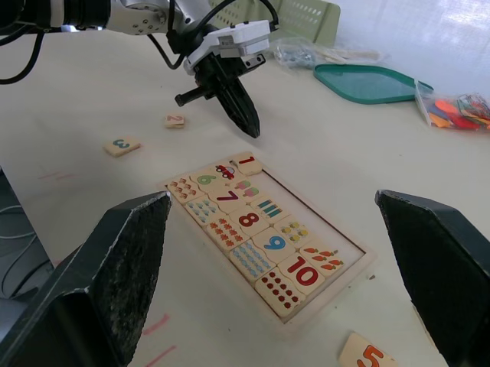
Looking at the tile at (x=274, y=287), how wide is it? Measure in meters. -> 0.035
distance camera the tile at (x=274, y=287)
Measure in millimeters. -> 246
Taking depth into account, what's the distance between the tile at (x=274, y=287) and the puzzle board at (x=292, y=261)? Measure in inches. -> 1.3
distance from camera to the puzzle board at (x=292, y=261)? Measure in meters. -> 0.268
